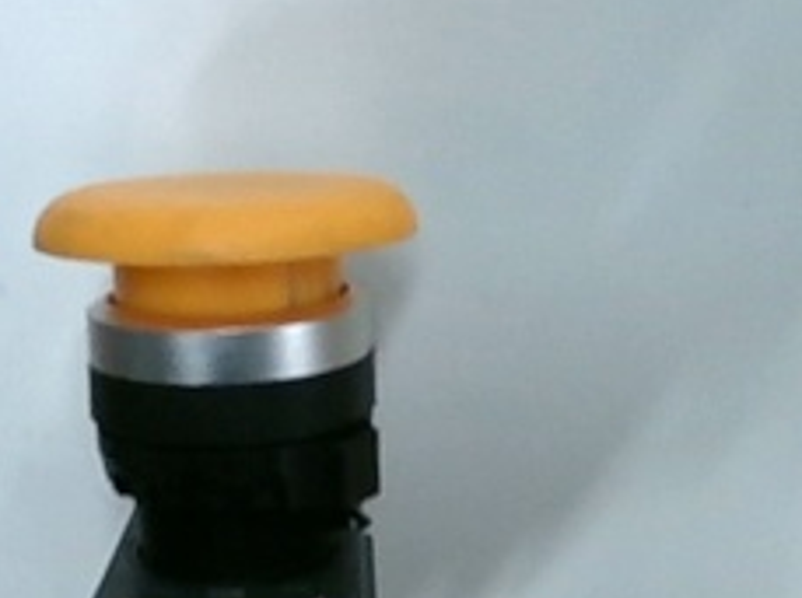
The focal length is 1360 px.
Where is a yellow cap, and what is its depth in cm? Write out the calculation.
Pixel: (208, 246)
Opposite edges: (61, 256), (390, 242)
Apparent span = √((390 − 61)² + (256 − 242)²) = 329 px
True span ≈ 3.4 cm
Distance = focal length × true span ÷ apparent span = 1360 × 3.4 ÷ 329 = 14.1 cm
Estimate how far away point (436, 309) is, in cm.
26.3
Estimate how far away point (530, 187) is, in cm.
25.9
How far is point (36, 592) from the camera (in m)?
0.286
